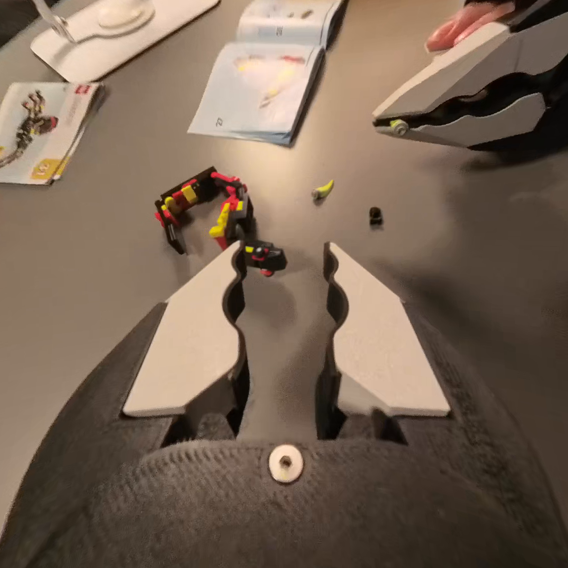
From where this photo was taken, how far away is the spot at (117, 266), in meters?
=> 0.217 meters
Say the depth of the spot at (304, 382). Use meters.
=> 0.168 meters
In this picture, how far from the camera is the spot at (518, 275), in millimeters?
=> 173 millimeters
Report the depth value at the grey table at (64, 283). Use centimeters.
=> 21.7 centimeters
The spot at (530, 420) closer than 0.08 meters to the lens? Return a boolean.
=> false
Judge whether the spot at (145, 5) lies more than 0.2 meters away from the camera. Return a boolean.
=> true
